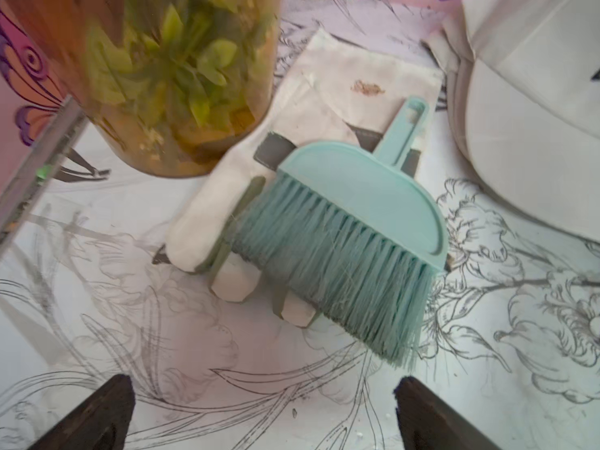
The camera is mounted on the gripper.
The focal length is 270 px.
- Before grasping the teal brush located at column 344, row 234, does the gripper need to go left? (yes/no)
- no
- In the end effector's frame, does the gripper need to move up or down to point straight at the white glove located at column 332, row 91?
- up
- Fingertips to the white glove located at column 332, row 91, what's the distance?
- 23.3 cm
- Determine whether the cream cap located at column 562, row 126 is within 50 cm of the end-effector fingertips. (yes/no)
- yes
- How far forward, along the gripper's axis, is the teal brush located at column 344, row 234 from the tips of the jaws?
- 9.4 cm
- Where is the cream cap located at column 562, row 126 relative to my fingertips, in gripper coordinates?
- right: 20.9 cm; up: 6.7 cm; forward: 14.1 cm
